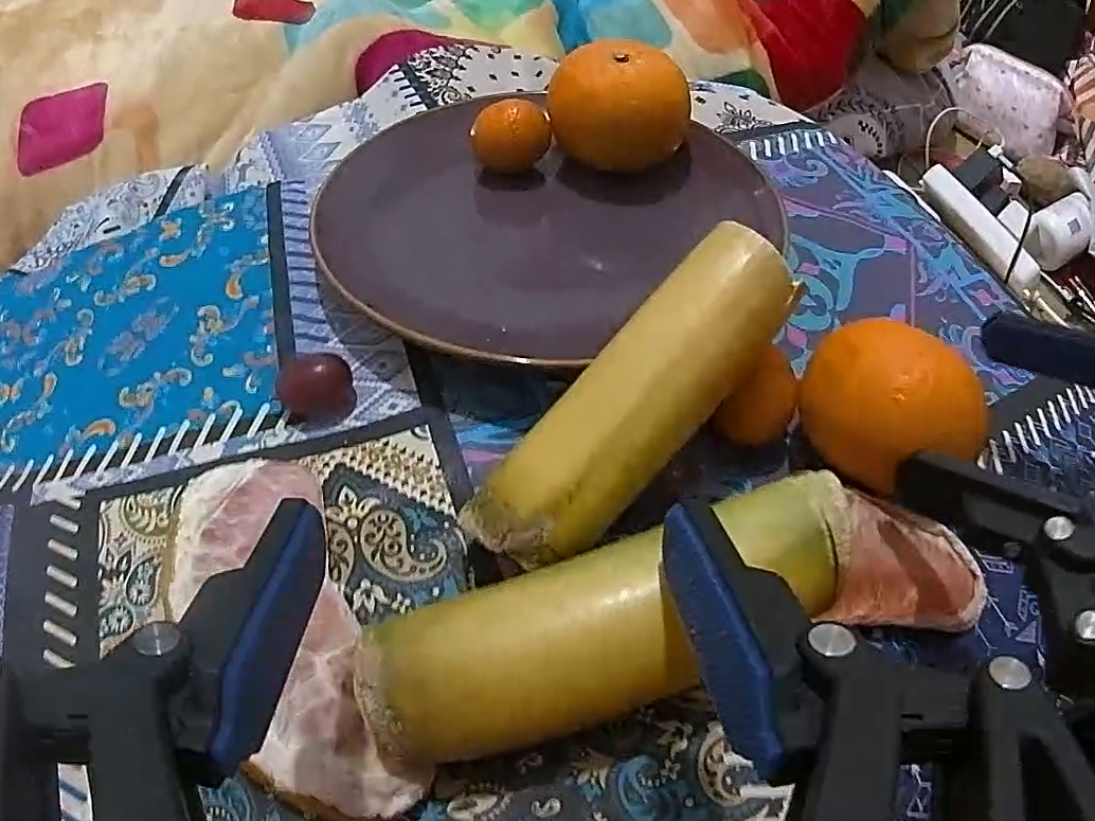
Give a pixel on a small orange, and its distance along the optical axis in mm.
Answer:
column 512, row 136, 281 mm
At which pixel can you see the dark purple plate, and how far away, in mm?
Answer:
column 453, row 255, 258 mm
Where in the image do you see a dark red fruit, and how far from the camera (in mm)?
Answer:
column 316, row 385, 206 mm
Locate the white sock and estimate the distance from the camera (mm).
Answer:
I don't see the white sock anywhere in the frame.
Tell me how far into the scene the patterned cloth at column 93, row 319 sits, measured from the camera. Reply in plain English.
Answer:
The camera sees the patterned cloth at column 93, row 319 at a depth of 246 mm.
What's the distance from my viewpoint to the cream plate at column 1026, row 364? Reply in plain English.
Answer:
I don't see any cream plate in this image.
